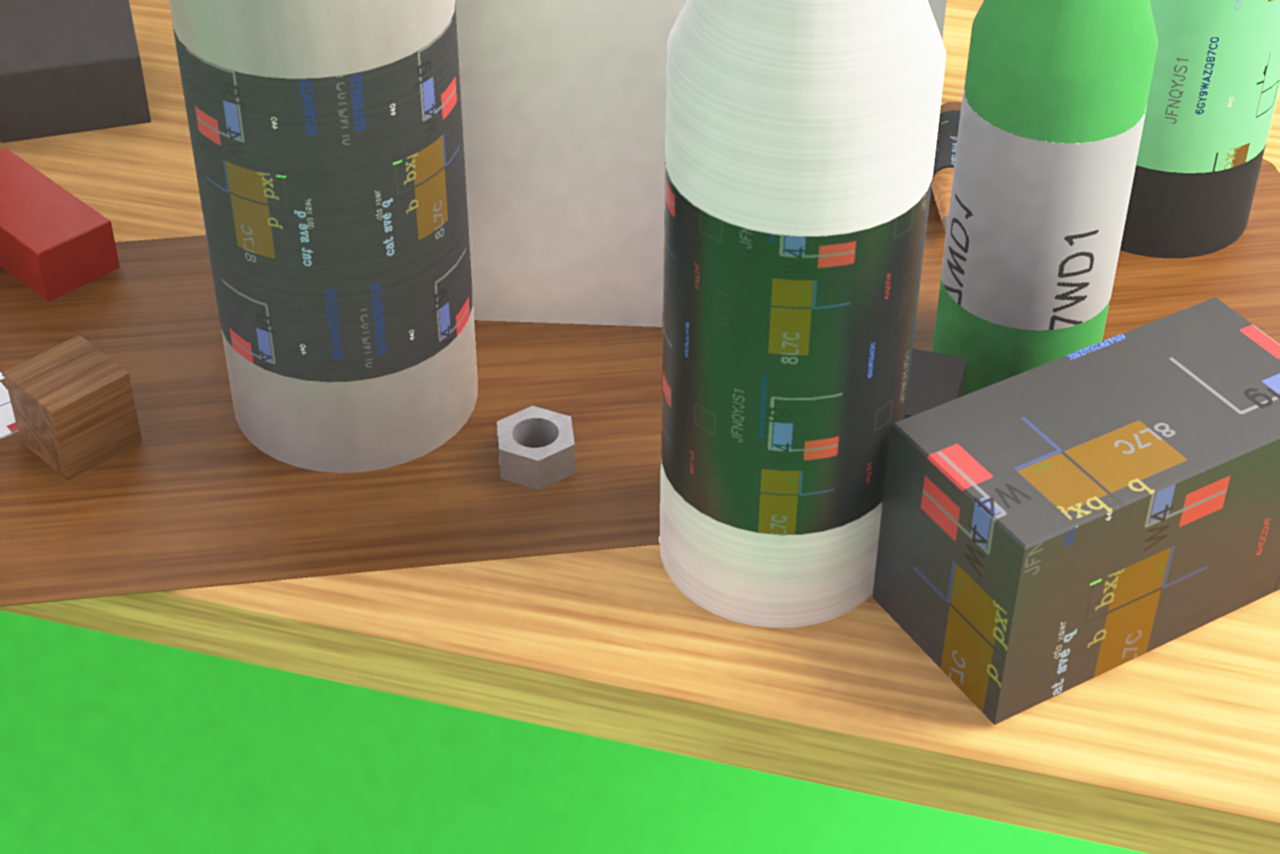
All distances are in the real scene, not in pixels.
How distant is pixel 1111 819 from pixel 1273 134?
1.269 ft

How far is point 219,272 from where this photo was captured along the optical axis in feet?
2.20

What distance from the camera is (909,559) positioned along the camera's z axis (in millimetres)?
624

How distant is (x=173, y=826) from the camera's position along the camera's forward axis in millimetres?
1360

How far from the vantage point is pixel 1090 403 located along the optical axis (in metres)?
0.61

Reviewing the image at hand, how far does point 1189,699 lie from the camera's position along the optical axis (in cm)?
62.1

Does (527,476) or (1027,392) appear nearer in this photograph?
(1027,392)

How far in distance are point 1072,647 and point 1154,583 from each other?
0.03m

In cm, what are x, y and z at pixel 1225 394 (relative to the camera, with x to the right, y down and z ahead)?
(17.8, -1.0, 61.7)

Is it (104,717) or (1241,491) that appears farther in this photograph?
(104,717)

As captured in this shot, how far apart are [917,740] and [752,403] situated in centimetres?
11.5

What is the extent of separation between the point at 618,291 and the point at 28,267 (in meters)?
0.23

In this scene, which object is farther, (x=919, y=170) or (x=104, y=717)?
(x=104, y=717)

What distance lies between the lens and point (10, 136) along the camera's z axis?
86.3cm

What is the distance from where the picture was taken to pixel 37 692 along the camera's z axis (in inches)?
57.19

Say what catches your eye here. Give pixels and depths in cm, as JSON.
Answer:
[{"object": "nut", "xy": [536, 447], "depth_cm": 71.1}, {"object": "block", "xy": [50, 232], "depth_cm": 77.2}]

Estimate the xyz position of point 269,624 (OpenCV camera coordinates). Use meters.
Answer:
(-0.120, 0.064, 0.654)

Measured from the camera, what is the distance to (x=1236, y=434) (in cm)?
60.2
